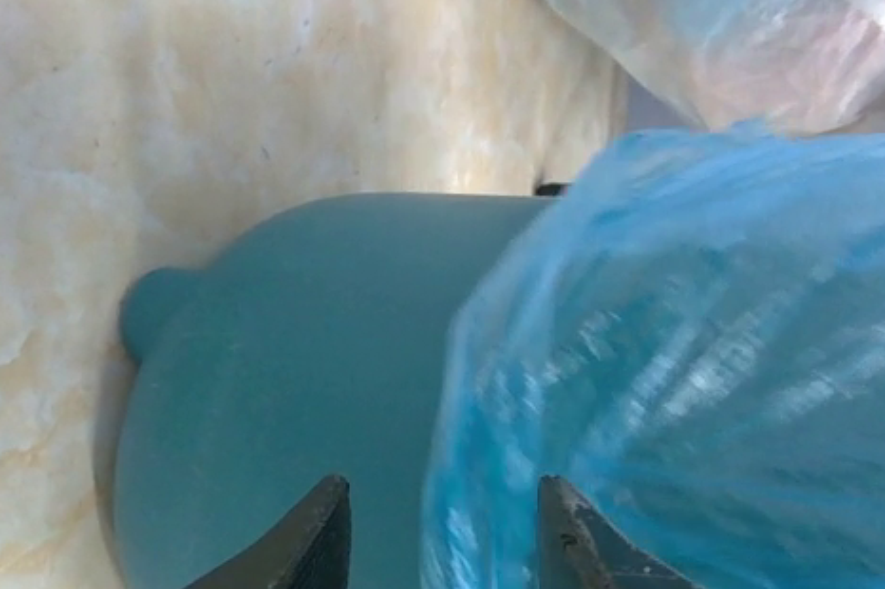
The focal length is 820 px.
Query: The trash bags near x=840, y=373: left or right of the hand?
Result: Right.
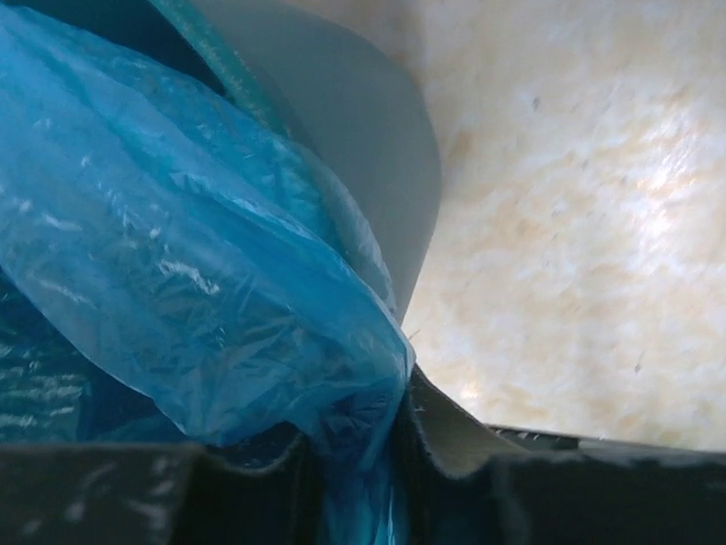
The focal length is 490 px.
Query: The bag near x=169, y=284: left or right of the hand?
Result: Left.
